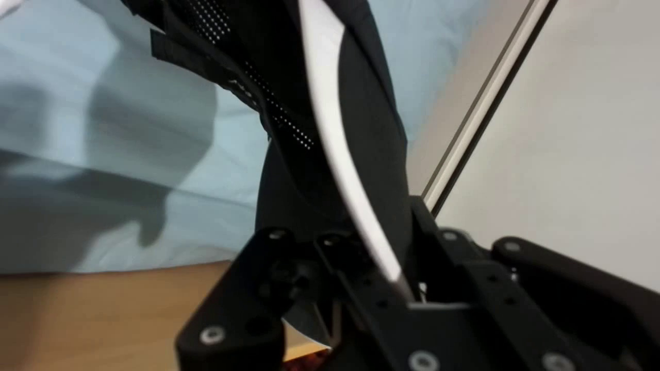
<question>please estimate depth for point (141, 263)</question>
<answer>389 millimeters</answer>
<question>Estimate how far from the lens point (543, 222) is.</question>
<answer>1068 millimeters</answer>
<question>Does point (98, 243) lie farther from the camera than point (510, 79)?</question>
<answer>no</answer>
<question>distance from point (460, 51) to point (98, 243)?</question>
<answer>725 millimeters</answer>
<question>Point (74, 326) is how far from the camera?</question>
<answer>282 millimeters</answer>
<question>How far off is point (392, 20) from point (510, 79)?</question>
<answer>836 millimeters</answer>
